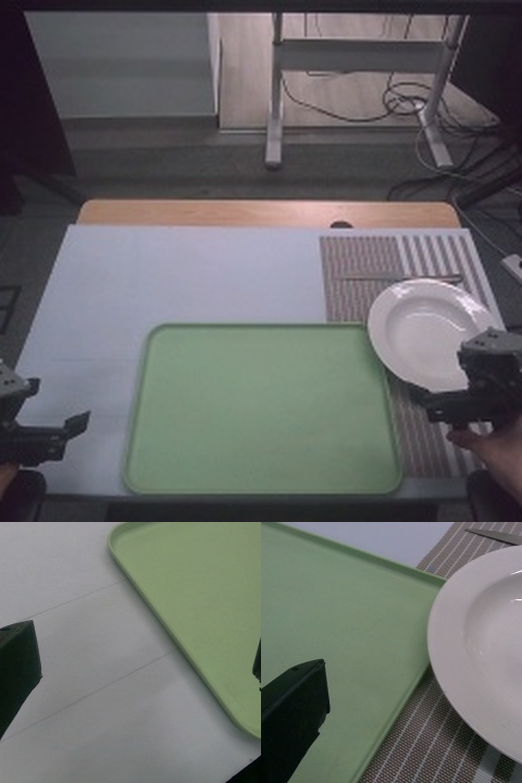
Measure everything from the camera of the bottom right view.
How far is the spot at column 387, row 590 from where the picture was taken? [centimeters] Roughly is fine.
approx. 27 cm
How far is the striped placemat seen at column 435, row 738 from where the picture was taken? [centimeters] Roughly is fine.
approx. 18 cm
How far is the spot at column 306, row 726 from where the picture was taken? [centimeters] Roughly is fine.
approx. 8 cm
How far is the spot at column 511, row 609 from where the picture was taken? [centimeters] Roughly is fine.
approx. 22 cm
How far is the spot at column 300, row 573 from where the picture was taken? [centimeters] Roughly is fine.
approx. 31 cm
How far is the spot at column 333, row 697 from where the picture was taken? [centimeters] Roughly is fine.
approx. 22 cm
